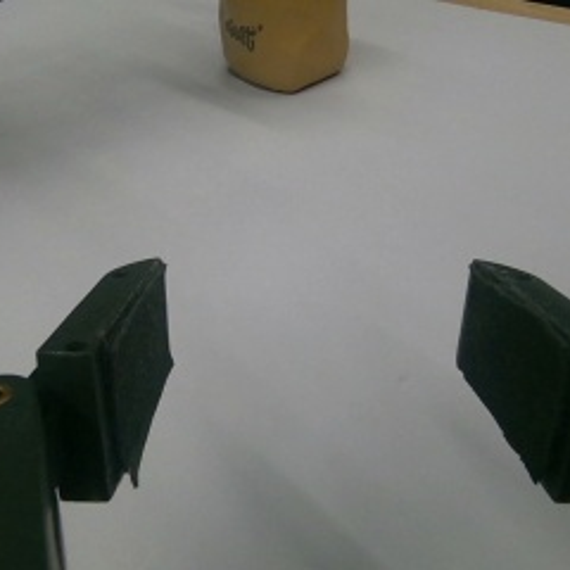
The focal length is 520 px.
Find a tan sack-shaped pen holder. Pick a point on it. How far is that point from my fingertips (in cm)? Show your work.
Where the fingertips would meet: at (315, 314), depth: about 11.2 cm
Tan sack-shaped pen holder: at (283, 36), depth: about 29.2 cm
Forward = object depth - fingertip depth = 29.2 - 11.2 = 18.0 cm
Right of the fingertips: about -0.4 cm
Down from the fingertips: about -14.7 cm
Distance = sqrt(forward^2 + right^2 + down^2) = sqrt(18.0^2 + (-0.4)^2 + (-14.7)^2) = 23.2 cm
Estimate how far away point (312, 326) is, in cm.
18.4
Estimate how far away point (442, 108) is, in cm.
29.0
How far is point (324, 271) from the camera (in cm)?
20.3
